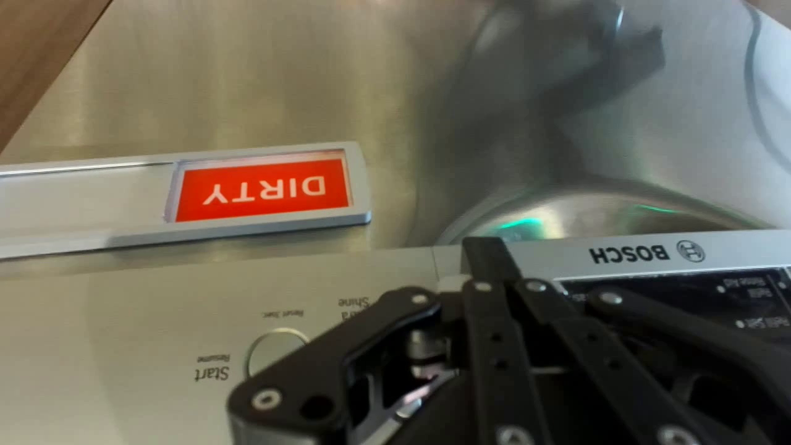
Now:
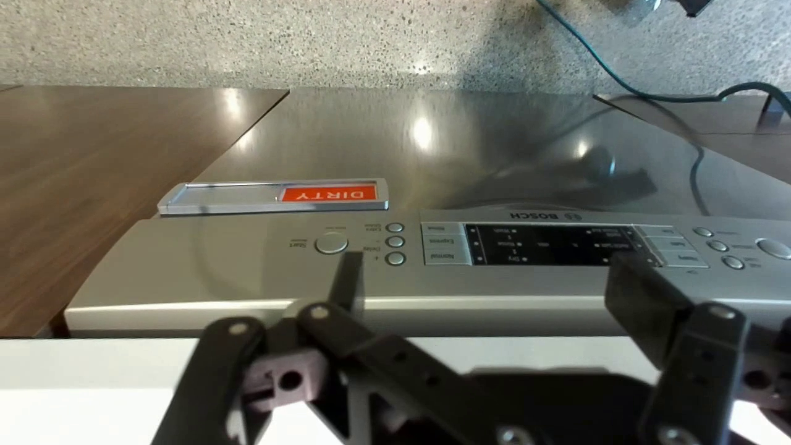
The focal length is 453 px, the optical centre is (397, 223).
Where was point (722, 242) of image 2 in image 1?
out of view
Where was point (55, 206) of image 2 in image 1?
out of view
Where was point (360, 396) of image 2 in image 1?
on the gripper
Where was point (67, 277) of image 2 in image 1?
out of view
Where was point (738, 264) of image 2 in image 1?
out of view
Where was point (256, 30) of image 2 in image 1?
out of view
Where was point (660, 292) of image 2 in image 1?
on the gripper
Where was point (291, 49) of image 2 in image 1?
out of view
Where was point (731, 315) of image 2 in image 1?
on the gripper
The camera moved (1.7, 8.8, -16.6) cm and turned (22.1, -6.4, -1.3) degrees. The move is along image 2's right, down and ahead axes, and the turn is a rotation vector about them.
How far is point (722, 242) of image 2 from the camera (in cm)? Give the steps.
Same point in image 1: out of view, so can't triangulate
Depth ≈ 30.6 cm
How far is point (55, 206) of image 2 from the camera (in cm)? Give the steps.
Same point in image 1: out of view, so can't triangulate
Depth ≈ 39.8 cm
